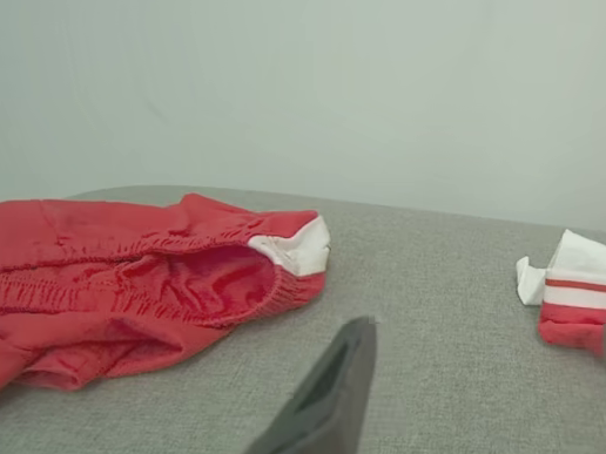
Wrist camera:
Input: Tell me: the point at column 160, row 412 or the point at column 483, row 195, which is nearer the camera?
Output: point at column 160, row 412
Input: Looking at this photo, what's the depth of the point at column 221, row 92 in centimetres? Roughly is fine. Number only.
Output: 64
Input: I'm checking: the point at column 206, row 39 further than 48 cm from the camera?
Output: yes
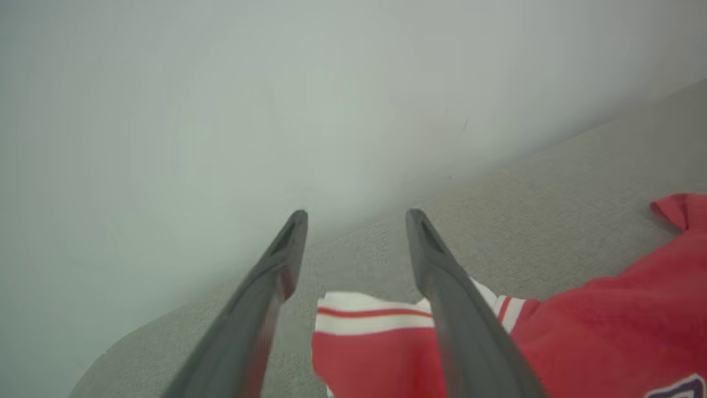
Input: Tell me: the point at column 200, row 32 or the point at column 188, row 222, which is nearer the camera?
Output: point at column 200, row 32
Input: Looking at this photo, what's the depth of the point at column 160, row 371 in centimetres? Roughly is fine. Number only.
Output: 25
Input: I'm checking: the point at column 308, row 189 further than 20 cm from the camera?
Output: yes
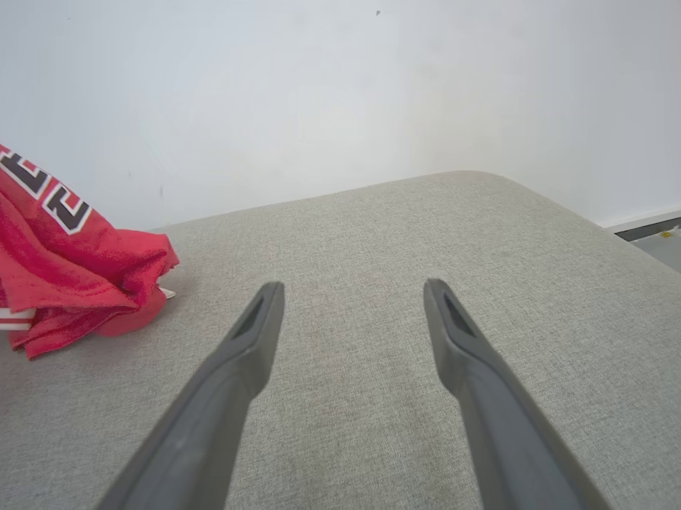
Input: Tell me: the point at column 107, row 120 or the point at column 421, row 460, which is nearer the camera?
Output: point at column 421, row 460
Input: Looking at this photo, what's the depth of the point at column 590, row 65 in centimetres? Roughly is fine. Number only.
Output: 59
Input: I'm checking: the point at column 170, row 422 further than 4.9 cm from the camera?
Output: yes
